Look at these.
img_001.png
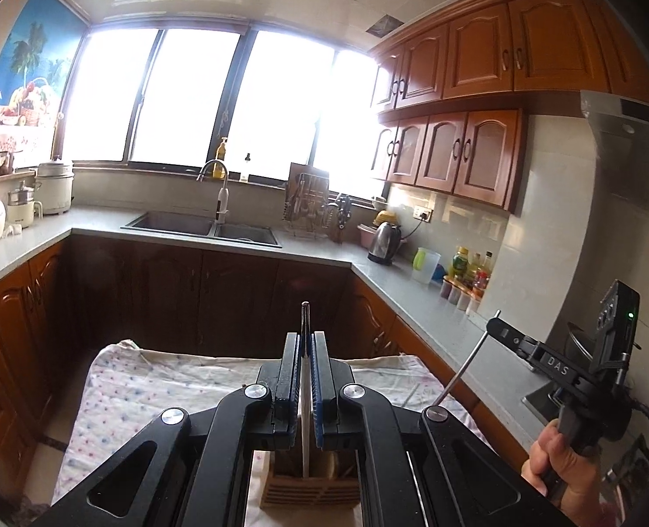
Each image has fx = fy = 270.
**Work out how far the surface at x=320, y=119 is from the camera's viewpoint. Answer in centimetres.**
174.8 cm

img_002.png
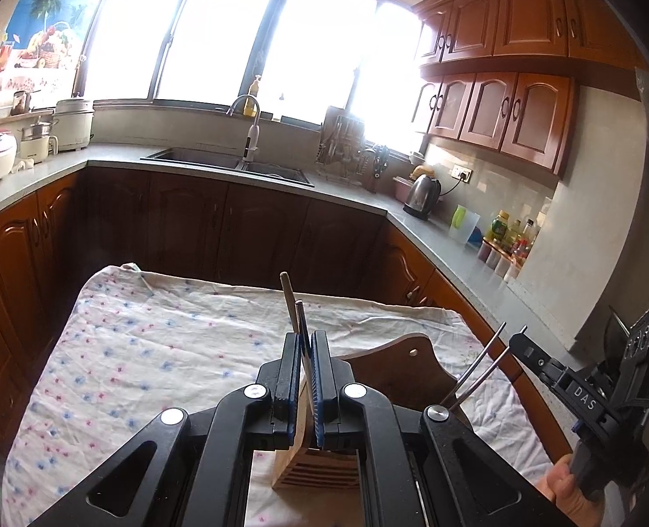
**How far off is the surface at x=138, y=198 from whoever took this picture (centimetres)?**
93.8 cm

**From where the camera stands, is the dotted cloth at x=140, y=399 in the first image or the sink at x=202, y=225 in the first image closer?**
the dotted cloth

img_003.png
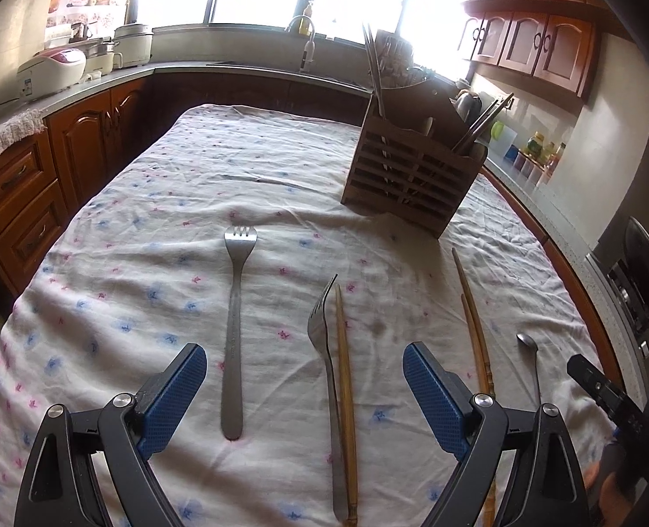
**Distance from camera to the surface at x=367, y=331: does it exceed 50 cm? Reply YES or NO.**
NO

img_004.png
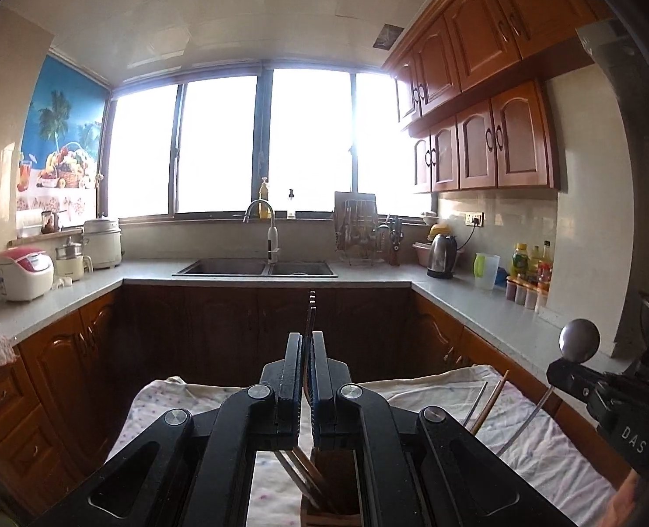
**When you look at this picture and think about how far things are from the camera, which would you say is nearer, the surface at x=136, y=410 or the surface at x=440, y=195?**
the surface at x=136, y=410

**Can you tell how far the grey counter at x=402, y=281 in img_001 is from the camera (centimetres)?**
124.8 cm

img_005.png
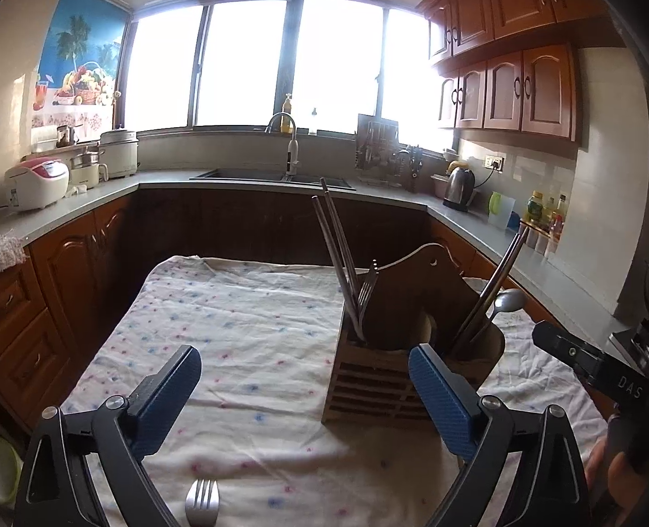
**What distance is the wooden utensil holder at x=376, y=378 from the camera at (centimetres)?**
21.0 cm

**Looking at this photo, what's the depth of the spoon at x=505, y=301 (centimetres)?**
20.9 cm

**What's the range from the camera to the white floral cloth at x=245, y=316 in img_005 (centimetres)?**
38.5 cm

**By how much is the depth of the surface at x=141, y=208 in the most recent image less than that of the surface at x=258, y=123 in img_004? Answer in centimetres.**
60.2 cm

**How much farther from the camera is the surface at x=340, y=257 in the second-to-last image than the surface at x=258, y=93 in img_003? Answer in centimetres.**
61.3 cm

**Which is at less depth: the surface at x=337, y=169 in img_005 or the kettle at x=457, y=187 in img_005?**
the kettle at x=457, y=187 in img_005

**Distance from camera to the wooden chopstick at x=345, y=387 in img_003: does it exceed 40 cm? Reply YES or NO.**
NO

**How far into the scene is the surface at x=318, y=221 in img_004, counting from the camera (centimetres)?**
170.6 cm

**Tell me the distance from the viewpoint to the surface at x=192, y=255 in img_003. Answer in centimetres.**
20.4 cm

